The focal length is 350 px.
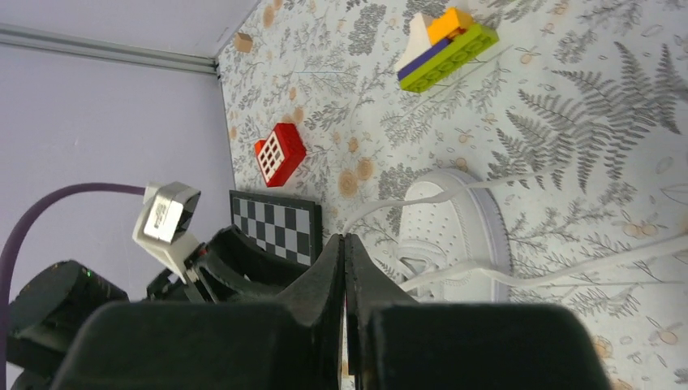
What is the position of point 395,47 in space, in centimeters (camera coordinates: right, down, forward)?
(5.6, -17.7, 40.8)

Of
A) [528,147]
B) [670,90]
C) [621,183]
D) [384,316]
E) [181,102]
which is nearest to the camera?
[384,316]

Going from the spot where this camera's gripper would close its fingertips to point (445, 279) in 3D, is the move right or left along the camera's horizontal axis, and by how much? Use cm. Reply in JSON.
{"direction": "right", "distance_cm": 8.7}

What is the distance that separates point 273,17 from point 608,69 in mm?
523

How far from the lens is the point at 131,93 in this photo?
2.493 feet

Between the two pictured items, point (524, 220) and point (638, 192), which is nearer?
point (638, 192)

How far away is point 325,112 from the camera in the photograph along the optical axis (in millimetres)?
518

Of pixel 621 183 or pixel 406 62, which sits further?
pixel 406 62

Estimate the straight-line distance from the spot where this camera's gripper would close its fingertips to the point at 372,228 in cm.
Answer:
31.4

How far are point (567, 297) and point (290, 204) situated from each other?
15.84 inches

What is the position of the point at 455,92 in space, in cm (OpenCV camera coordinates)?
(11.0, -10.8, 35.5)

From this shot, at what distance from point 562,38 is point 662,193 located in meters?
0.14

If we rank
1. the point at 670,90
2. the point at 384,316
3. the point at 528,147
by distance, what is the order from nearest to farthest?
the point at 384,316, the point at 670,90, the point at 528,147

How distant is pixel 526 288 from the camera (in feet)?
1.04

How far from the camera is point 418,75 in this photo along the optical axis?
0.35 metres

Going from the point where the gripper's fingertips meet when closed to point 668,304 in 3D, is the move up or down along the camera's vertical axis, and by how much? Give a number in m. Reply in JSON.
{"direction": "down", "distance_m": 0.056}

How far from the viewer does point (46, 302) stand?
238 mm

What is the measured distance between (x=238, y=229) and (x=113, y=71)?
0.64 meters

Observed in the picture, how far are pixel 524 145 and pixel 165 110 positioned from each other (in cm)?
77.5

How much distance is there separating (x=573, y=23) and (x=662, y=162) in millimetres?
124

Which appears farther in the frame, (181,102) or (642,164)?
(181,102)

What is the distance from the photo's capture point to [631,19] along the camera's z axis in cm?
24.6

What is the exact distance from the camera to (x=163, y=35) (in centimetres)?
73.0

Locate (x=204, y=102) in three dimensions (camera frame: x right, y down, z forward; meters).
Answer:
(-0.355, -0.238, 0.865)

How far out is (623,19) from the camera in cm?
24.9

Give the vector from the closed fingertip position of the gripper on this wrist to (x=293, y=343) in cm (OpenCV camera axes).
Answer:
(-0.5, -0.2, -10.9)

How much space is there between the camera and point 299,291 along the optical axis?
8.7 centimetres
